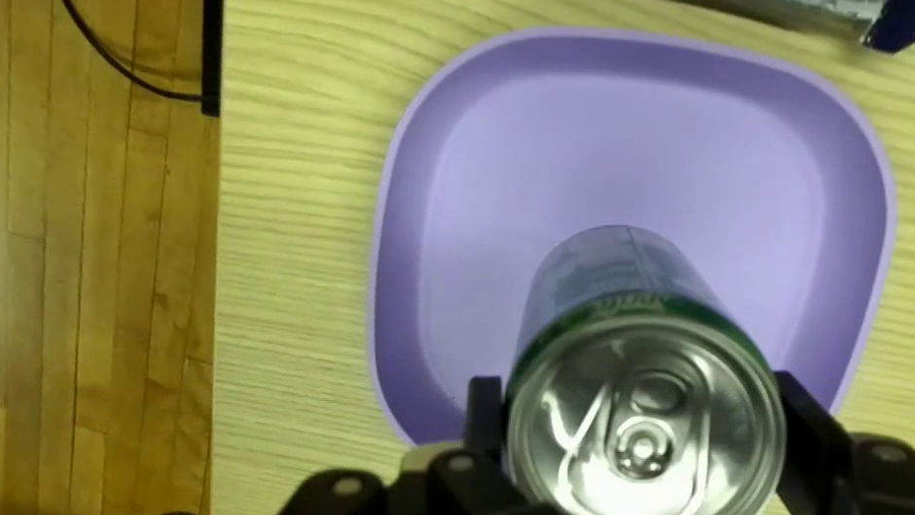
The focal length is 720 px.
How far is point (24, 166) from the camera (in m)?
1.07
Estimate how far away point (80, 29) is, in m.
0.99
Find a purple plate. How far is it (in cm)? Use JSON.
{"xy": [577, 130], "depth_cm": 27.2}
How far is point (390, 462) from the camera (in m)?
0.33
